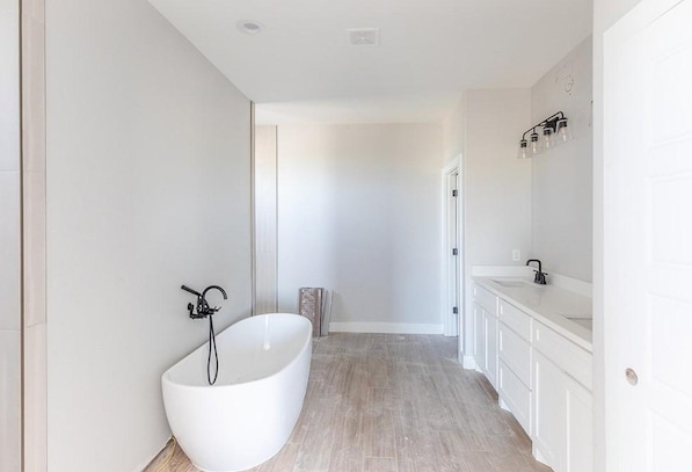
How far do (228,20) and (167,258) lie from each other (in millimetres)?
1482

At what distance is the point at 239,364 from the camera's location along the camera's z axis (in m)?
2.78

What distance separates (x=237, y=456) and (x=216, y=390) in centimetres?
45

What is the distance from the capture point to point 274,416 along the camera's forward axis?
74.2 inches

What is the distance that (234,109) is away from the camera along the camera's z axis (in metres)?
3.14

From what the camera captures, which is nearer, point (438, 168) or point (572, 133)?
point (572, 133)

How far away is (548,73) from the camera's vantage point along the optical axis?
293 cm

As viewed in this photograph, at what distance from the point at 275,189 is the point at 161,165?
262 cm

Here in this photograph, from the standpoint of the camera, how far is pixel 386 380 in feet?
10.3

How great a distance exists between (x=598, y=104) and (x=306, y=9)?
1.58 meters

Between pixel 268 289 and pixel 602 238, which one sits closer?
pixel 602 238

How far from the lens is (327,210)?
4.60m

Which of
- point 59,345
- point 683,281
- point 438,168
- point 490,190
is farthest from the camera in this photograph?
point 438,168

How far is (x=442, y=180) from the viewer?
4467 millimetres

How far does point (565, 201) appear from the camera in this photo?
273 cm

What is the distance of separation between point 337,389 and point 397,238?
6.96ft

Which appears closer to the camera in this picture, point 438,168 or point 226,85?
point 226,85

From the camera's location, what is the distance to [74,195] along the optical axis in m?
1.44

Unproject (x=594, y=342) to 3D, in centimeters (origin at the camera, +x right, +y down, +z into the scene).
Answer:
(104, 45, 152)

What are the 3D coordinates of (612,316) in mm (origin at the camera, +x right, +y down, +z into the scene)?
(1035, 312, 1407)

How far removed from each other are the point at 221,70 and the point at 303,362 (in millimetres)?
2321

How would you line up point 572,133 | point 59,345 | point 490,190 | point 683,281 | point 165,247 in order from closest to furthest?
point 683,281
point 59,345
point 165,247
point 572,133
point 490,190

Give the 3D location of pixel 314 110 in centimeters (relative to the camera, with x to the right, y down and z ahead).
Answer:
(-36, -141, 396)
